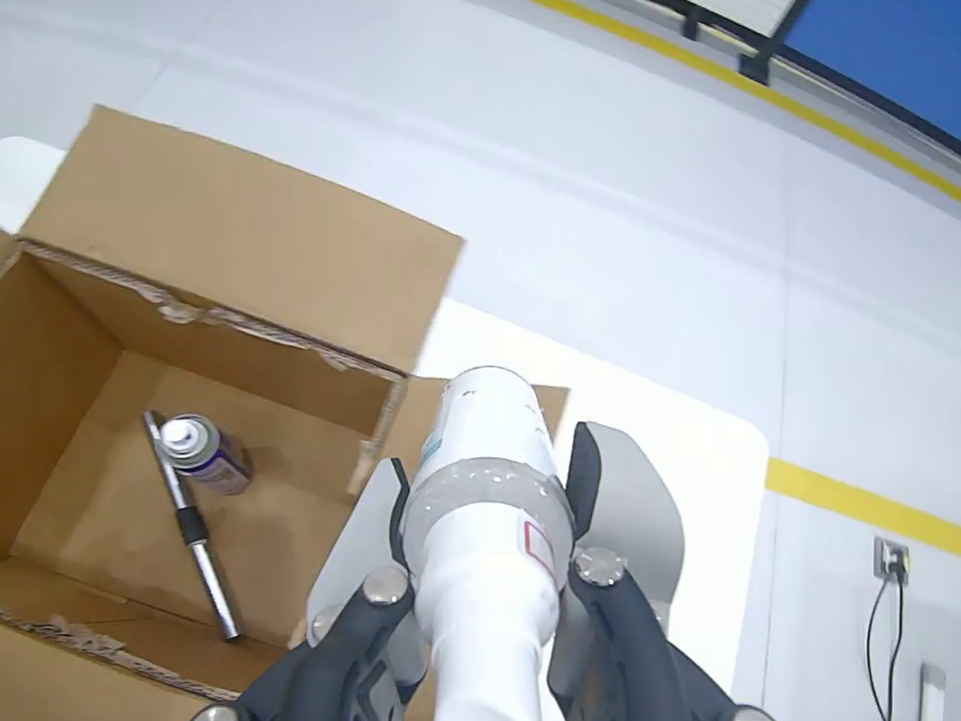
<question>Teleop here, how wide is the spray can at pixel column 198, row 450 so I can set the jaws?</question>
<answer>Close to 4.2 cm.</answer>
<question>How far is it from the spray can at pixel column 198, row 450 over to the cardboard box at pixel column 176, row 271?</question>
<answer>They're about 13.0 cm apart.</answer>
